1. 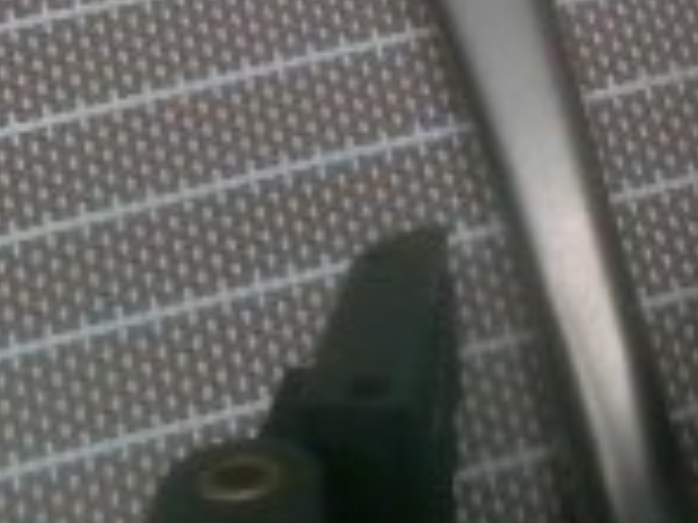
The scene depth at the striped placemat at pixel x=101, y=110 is 12 centimeters.
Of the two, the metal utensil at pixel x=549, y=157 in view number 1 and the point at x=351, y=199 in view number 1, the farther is the point at x=351, y=199 in view number 1.
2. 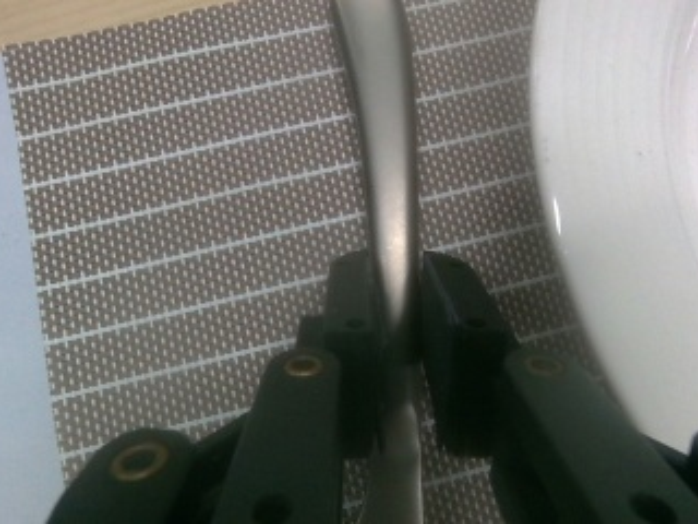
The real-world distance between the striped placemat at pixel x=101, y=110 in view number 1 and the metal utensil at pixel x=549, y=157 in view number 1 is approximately 5 centimeters.
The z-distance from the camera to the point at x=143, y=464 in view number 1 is 11 centimeters.
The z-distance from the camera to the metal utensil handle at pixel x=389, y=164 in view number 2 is 10 centimeters.
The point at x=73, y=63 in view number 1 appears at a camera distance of 12 centimeters.
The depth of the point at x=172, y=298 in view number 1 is 12 centimeters.
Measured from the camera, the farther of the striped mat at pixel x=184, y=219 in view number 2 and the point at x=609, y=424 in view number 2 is the striped mat at pixel x=184, y=219 in view number 2.
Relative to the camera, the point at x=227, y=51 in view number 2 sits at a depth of 12 centimeters.
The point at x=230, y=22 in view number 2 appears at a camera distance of 12 centimeters.
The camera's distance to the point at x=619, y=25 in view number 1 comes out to 12 centimeters.
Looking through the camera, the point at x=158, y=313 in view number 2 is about 11 centimeters away.
